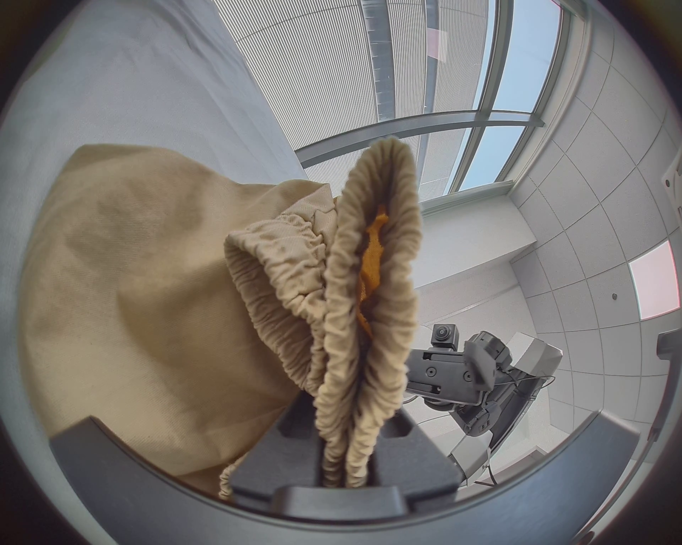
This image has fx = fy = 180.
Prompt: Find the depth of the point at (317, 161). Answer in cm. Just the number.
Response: 119.9

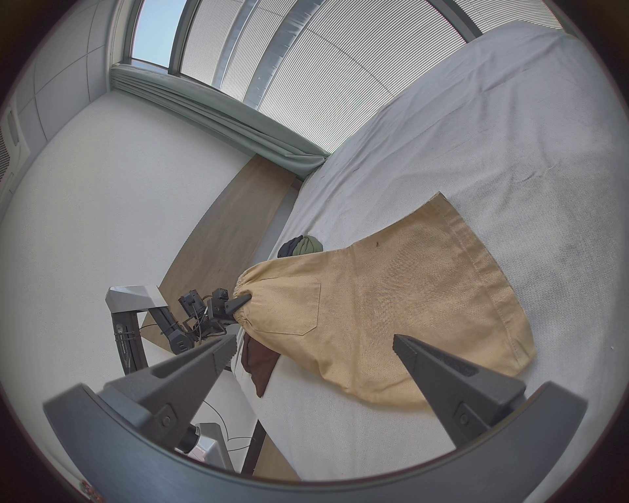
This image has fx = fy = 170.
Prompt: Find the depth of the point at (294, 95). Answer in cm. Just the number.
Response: 87.7

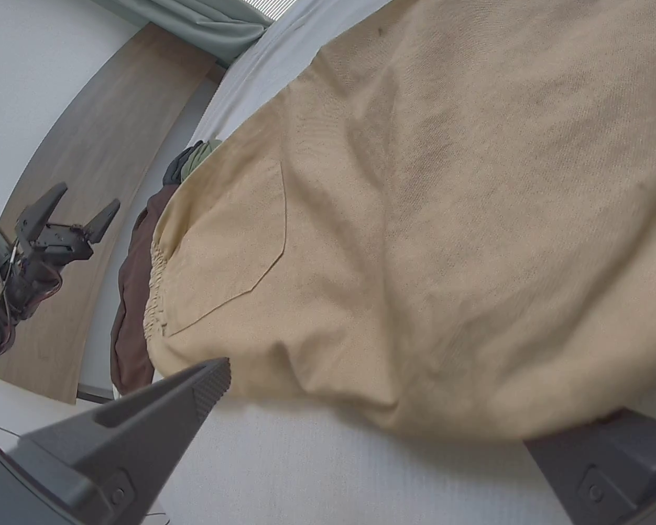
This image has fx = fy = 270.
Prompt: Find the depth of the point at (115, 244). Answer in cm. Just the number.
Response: 75.6

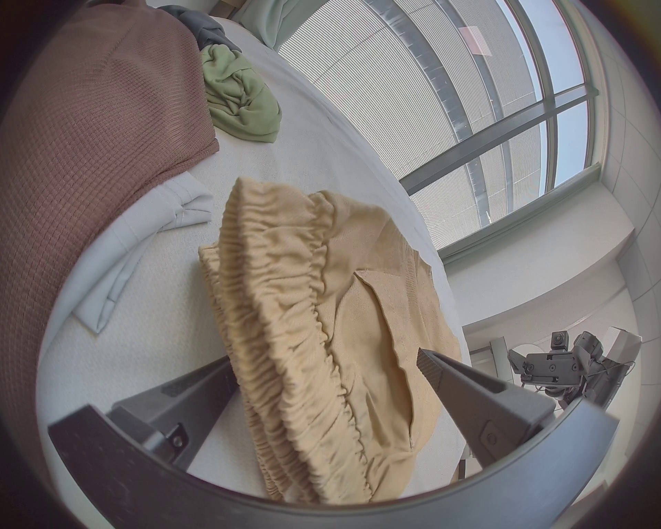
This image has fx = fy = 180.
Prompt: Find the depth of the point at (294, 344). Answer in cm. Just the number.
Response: 4.5

